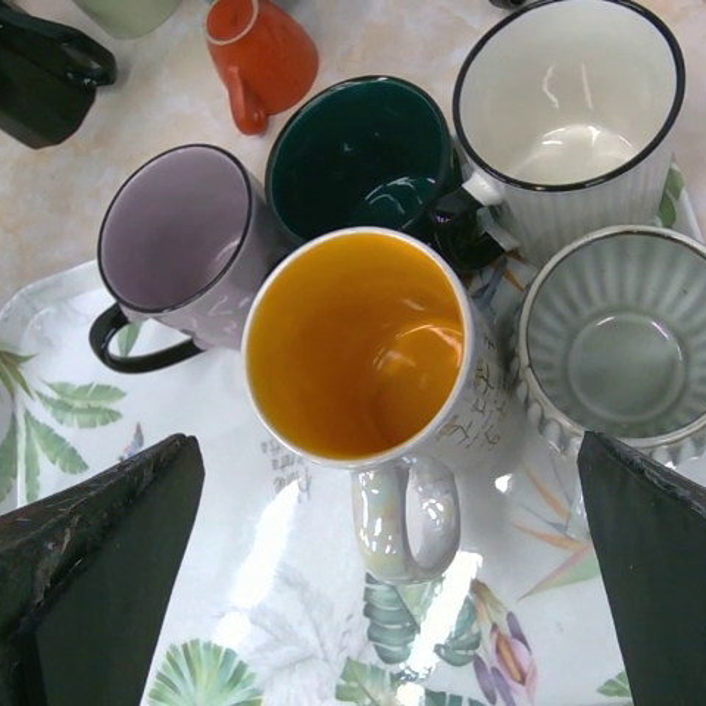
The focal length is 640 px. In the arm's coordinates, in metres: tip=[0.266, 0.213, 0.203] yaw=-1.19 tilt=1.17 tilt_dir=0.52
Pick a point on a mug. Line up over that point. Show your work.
Mug: at (372, 366)
Going straight down, the gripper lands at: (511, 495)
Gap right in the image: about -0.067 m
Gap up in the image: about 0.067 m
Image right, in the arm's axes = (cos(yaw), sin(yaw)) = (cos(-1.19), sin(-1.19)) = (0.372, -0.928)
Image up, in the arm's axes = (-sin(yaw), cos(yaw)) = (0.928, 0.372)
Move = gap right * image right + gap up * image up = -0.067 * (0.372, -0.928) + 0.067 * (0.928, 0.372) = (0.037, 0.087) m
Target = tip + move = (0.266, 0.213) + (0.037, 0.087) = (0.303, 0.300) m
Distance to move = sqrt(0.037^2 + 0.087^2) = 0.095 m
Lined up before moving (within 0.02 m)? 0.095 >= 0.02, so no
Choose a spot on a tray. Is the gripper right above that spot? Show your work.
Tray: at (287, 631)
Going straight down, the gripper lands at: (511, 495)
Gap right in the image: about -0.122 m
Gap up in the image: about -0.068 m
Image right, in the arm's axes = (cos(yaw), sin(yaw)) = (cos(-1.19), sin(-1.19)) = (0.372, -0.928)
Image up, in the arm's axes = (-sin(yaw), cos(yaw)) = (0.928, 0.372)
Move = gap right * image right + gap up * image up = -0.122 * (0.372, -0.928) + (-0.068) * (0.928, 0.372) = (-0.108, 0.088) m
Target = tip + move = (0.266, 0.213) + (-0.108, 0.088) = (0.158, 0.301) m
Distance to move = sqrt((-0.108)^2 + 0.088^2) = 0.139 m
Lined up (within 0.02 m)? 0.139 >= 0.02, so no
